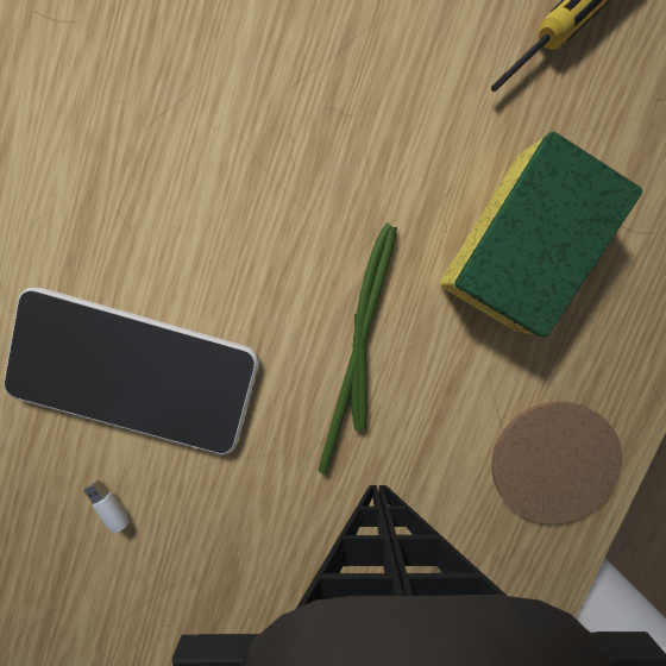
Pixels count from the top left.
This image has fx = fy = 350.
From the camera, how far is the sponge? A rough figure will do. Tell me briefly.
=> 19 cm from the camera.
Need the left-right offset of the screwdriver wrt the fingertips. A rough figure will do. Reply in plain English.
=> 10 cm to the right to line up with the screwdriver.
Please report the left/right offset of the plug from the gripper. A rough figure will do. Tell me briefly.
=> Something like 17 cm to the left.
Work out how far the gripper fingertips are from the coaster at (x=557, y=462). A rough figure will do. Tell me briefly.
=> 16 cm in a straight line.
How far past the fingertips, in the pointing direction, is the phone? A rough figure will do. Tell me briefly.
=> Something like 8 cm.
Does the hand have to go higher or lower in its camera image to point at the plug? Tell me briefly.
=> Go down to aim at the plug.
